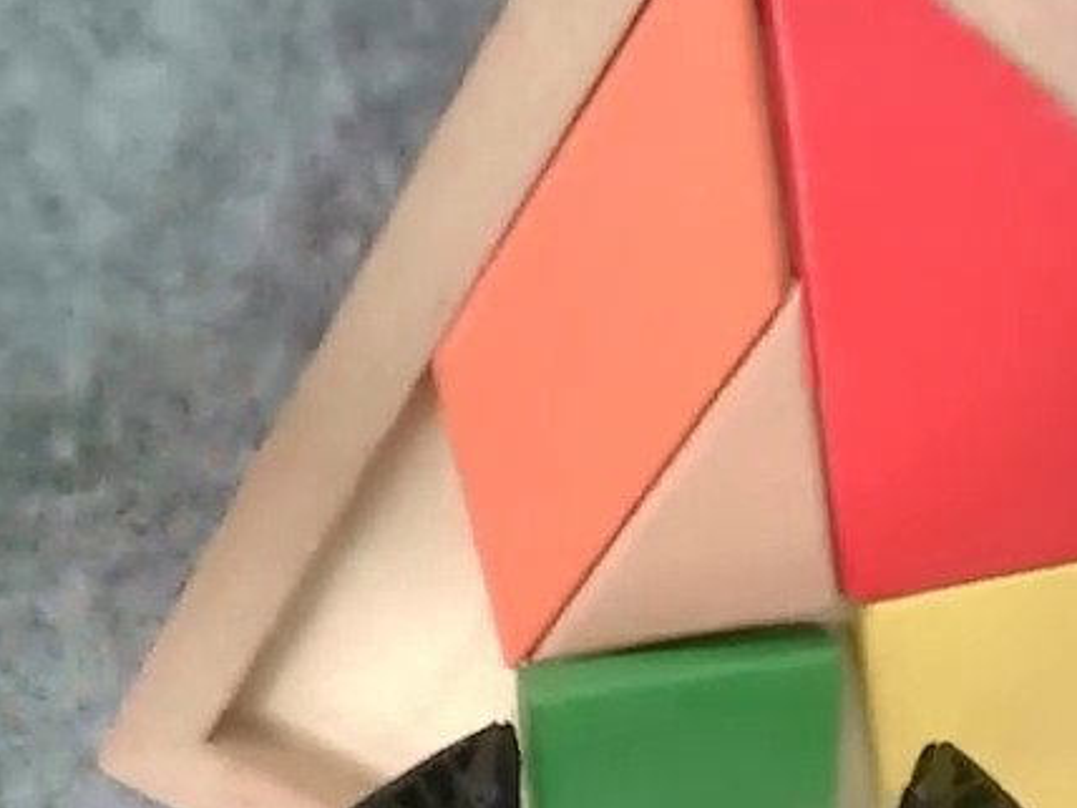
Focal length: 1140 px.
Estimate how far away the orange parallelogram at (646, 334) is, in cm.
11.3
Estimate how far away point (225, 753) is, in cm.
13.7
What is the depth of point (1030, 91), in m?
0.106
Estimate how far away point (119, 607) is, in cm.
13.4
